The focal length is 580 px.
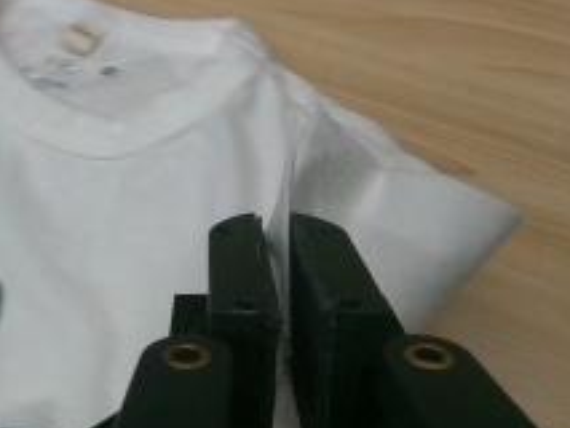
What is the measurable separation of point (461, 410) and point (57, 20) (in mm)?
232

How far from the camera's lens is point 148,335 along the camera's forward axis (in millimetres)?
170

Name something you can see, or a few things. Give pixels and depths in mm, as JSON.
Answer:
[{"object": "small neck label", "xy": [86, 41], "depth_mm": 230}]

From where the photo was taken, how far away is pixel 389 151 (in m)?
0.19

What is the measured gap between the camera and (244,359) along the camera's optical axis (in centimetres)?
7.6

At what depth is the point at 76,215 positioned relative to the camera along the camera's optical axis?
0.623 feet

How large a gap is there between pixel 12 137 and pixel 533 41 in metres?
0.20

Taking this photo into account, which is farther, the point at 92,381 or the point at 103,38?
the point at 103,38

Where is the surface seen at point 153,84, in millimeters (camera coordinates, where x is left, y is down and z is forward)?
(50, -49, 218)

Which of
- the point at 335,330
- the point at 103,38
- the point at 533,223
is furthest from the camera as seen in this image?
the point at 103,38

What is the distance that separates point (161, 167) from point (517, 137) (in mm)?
121

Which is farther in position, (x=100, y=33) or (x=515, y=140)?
(x=100, y=33)

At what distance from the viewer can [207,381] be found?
6.5 centimetres

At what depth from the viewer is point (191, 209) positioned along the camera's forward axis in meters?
0.19

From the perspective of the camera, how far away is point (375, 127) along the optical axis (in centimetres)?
20.0

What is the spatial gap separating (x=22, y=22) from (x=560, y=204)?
216mm

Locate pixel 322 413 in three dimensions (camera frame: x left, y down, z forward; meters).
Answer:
(-0.005, 0.026, 0.077)

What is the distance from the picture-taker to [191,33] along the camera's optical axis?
23.0 cm
